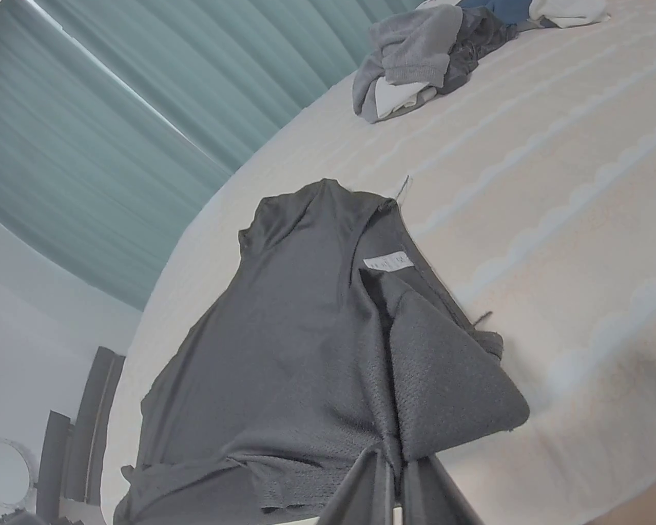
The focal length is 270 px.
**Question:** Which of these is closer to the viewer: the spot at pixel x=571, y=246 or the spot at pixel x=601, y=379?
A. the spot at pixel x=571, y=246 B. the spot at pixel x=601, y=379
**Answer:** B

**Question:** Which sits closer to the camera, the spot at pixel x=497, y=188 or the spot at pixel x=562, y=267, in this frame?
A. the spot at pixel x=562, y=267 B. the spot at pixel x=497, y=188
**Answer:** A

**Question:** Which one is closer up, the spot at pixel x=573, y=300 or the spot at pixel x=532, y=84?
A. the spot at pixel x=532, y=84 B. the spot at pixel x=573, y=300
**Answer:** B

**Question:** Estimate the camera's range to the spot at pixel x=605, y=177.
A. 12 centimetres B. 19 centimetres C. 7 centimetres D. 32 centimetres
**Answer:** A

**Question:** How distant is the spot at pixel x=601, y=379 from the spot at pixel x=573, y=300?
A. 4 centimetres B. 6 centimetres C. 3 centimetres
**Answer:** A

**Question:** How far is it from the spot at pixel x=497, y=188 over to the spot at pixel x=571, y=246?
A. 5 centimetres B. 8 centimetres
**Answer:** B

